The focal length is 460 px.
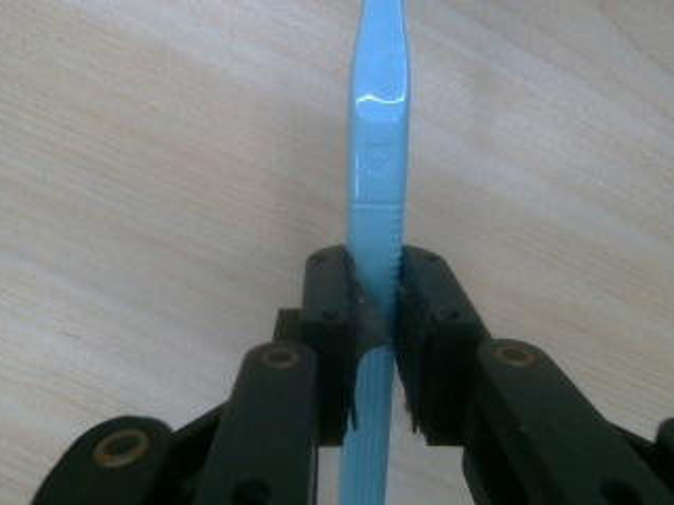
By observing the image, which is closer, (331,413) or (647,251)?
(331,413)

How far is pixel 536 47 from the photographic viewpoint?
13.8 centimetres

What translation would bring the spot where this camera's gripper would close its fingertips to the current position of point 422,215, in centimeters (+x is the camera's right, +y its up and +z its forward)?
(2.0, 1.8, 3.3)

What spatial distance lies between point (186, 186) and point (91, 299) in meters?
0.050

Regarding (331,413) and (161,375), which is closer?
(331,413)

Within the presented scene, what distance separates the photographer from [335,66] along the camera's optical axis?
0.456 feet

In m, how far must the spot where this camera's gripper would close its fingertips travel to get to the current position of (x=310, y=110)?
0.060

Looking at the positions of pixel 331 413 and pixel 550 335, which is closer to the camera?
pixel 331 413

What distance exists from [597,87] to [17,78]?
0.179 meters

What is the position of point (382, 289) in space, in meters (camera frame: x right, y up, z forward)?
(0.008, -0.007, 0.086)

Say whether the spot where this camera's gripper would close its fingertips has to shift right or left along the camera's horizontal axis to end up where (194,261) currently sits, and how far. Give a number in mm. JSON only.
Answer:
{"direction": "left", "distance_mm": 53}

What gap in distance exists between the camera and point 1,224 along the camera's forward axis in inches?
5.78

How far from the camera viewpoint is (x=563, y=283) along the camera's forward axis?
5.84 inches

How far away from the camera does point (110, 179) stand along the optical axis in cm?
14.5

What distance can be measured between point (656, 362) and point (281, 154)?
140mm

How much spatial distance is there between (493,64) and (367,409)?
0.355 feet

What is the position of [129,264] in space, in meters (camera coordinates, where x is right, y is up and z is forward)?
(-0.068, -0.004, 0.148)

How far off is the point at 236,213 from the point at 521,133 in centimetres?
9.2

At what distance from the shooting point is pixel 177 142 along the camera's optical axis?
14.3 cm

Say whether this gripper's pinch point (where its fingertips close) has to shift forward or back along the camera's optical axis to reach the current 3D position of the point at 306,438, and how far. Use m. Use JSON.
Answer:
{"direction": "back", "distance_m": 0.061}

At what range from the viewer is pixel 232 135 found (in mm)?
142

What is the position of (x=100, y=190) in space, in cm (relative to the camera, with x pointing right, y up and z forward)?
(-7.6, 2.0, 14.5)

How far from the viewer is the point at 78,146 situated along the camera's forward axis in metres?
0.143

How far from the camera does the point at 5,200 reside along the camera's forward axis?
0.146 m

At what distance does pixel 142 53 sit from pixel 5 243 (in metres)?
0.077
